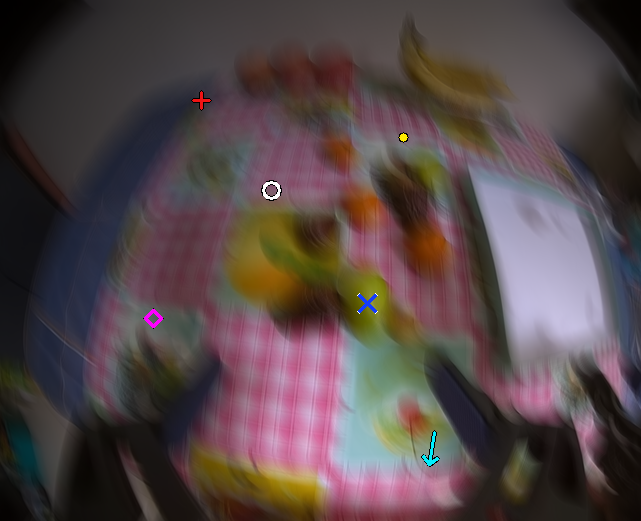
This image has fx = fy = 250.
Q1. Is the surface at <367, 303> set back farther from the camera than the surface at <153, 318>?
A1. No

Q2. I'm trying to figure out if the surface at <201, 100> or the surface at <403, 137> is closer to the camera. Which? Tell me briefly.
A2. The surface at <403, 137>.

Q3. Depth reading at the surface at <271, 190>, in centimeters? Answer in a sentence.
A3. It's roughly 25.0 cm from the lens.

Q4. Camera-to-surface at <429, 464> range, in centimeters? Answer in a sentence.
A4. The surface at <429, 464> sits about 14.7 cm away.

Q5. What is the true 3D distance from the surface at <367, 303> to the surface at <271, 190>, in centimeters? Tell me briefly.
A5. Around 16.5 cm, point to point.

